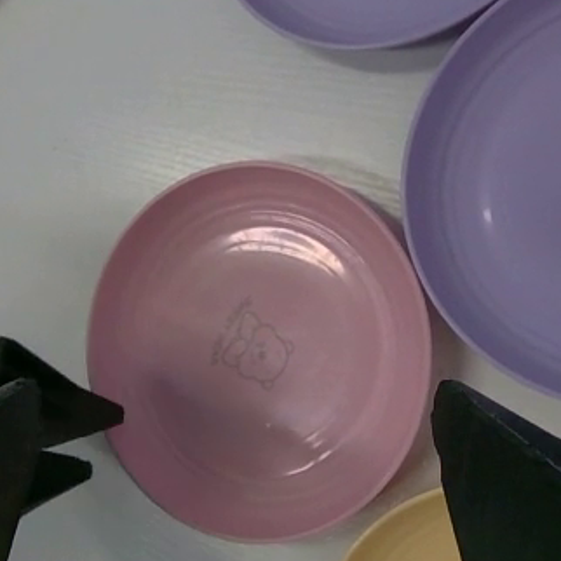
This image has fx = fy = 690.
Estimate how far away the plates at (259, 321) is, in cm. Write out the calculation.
Actual span ~ 20.0 cm
Edge pixels: (259, 162), (259, 540)
Span in the image = 540 - 162 = 378 px
Distance = focal length * actual span / span in the image = 690 * 20.0 / 378 = 36.5 cm
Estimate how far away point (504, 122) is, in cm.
32.4
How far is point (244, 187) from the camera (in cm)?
37.1
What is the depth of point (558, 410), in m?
0.315
